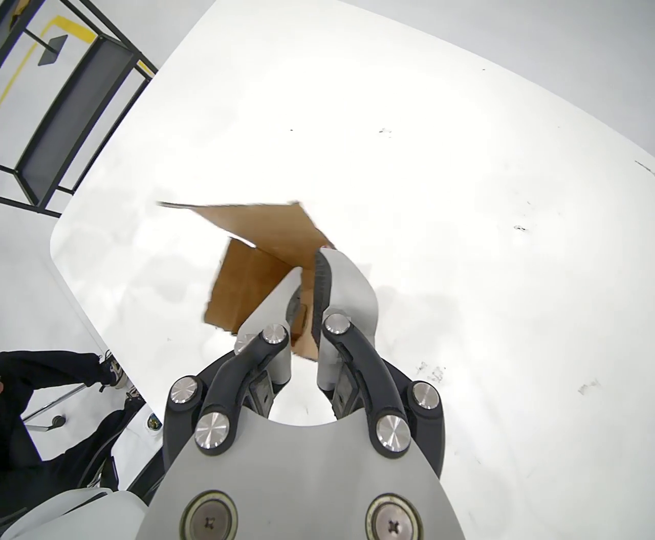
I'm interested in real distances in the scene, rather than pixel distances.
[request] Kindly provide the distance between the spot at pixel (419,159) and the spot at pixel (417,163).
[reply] 0.5 cm.
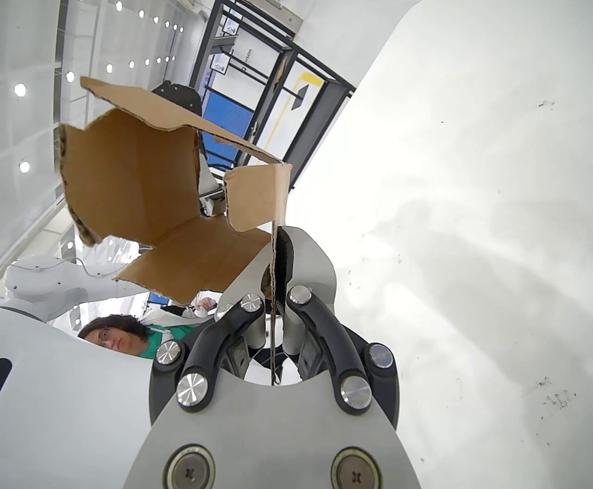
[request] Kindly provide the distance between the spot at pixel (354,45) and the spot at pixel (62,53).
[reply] 410.0 cm.
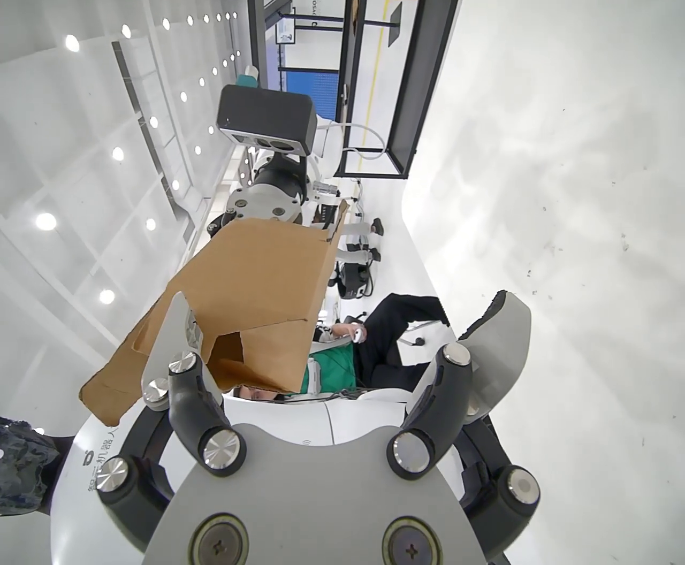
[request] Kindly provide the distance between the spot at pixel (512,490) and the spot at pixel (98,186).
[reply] 439.8 cm.
